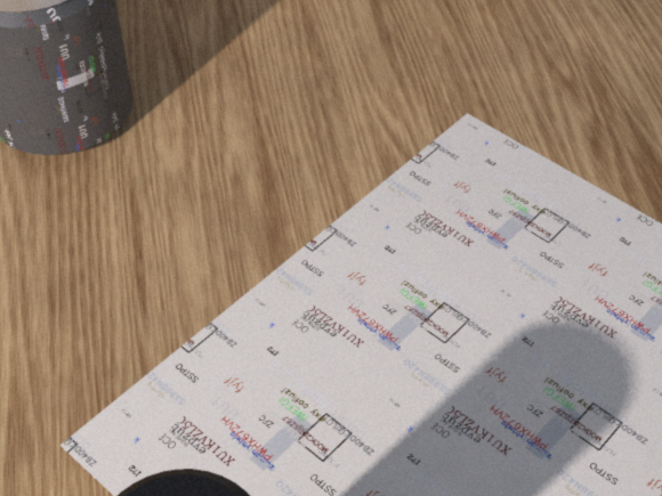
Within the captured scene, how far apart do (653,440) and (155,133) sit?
0.315 metres

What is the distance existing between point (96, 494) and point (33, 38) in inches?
8.89

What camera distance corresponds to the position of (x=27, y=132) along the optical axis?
1.893ft

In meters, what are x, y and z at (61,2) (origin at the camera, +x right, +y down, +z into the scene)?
(-0.133, -0.121, 0.525)

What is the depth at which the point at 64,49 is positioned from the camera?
540mm

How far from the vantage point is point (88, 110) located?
57.5 centimetres

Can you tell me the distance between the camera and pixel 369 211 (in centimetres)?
56.9

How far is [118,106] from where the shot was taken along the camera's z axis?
593mm

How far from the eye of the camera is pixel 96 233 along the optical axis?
22.00 inches

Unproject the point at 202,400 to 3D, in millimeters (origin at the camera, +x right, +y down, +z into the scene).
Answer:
(-59, 70, 491)

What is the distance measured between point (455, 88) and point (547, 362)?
0.652 ft

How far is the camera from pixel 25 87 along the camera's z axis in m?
0.552

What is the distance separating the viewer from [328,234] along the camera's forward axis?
1.832 feet

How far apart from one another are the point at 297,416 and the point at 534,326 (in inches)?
4.92

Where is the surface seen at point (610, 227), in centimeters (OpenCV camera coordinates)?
(14.6, -1.1, 56.2)

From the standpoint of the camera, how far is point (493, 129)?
61.1 centimetres
